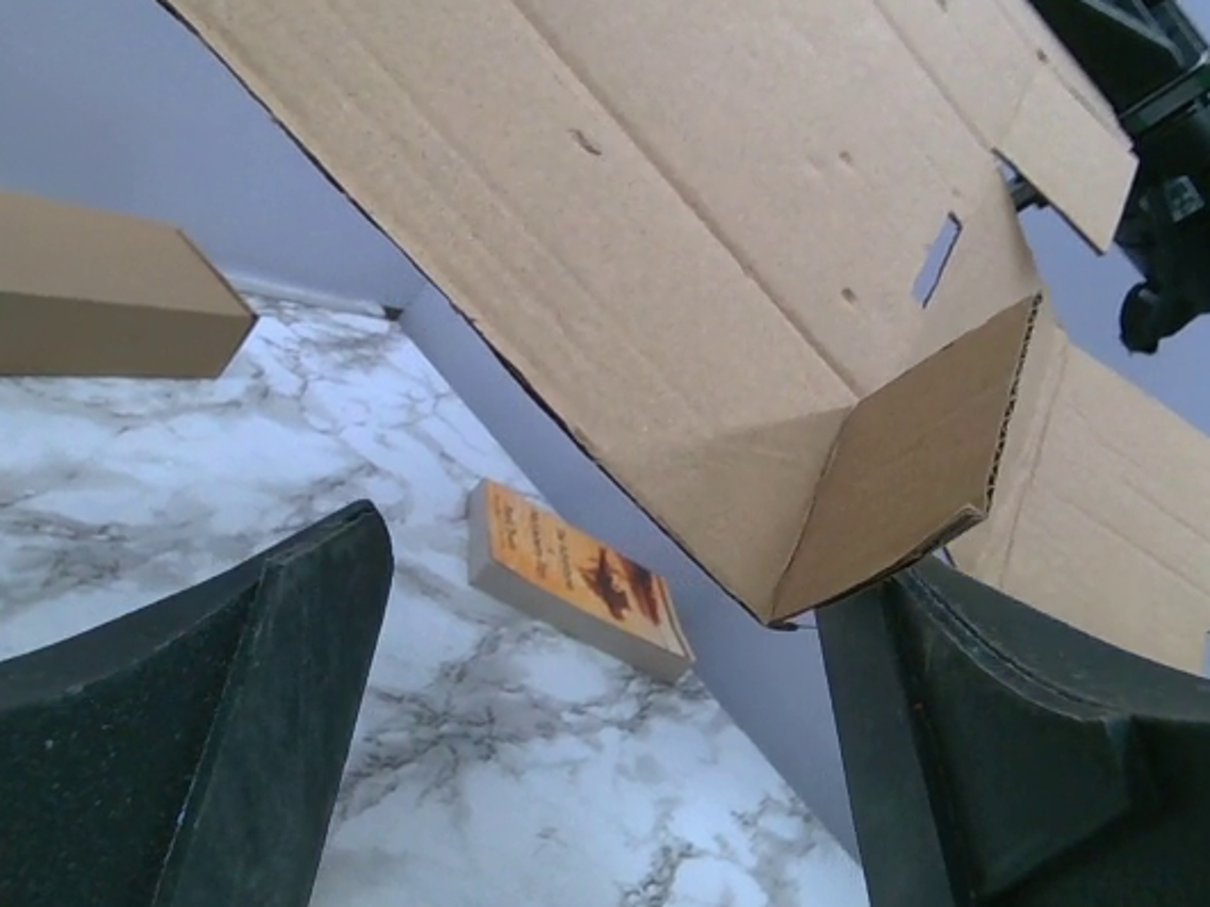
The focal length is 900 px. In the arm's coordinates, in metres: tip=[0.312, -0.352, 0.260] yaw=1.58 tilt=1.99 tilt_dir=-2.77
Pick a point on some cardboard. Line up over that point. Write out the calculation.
Cardboard: at (21, 286)
Spot straight below the gripper: (596, 517)
Error right in the image: about -0.213 m
Error up in the image: about 0.285 m
Image right, in the arm's axes = (cos(yaw), sin(yaw)) = (cos(1.58), sin(1.58)) = (-0.009, 1.000)
Image up, in the arm's axes = (-sin(yaw), cos(yaw)) = (-1.000, -0.009)
Move = error right * image right + error up * image up = -0.213 * (-0.009, 1.000) + 0.285 * (-1.000, -0.009) = (-0.283, -0.216) m
Goal = tip + move = (0.312, -0.352) + (-0.283, -0.216) = (0.029, -0.568) m
Distance to move = sqrt((-0.283)^2 + (-0.216)^2) = 0.356 m
Lined up already (within 0.02 m)? 0.356 >= 0.02, so no
